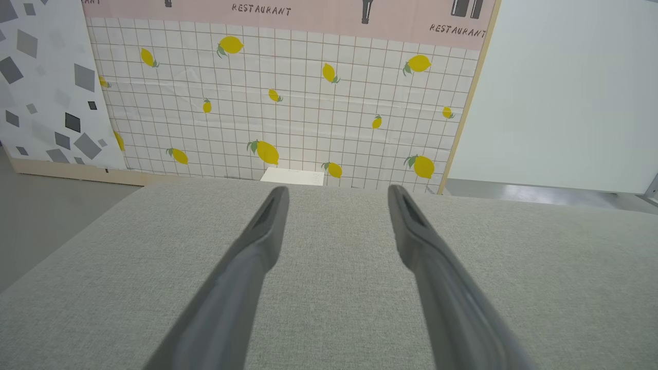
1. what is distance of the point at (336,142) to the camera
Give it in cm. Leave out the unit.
89.1
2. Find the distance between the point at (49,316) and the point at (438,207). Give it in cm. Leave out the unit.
46.2
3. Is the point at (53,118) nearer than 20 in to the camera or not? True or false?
False
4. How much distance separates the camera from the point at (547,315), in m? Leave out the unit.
0.229
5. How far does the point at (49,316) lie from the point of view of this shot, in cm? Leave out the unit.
20.4
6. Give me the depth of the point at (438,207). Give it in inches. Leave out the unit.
15.5
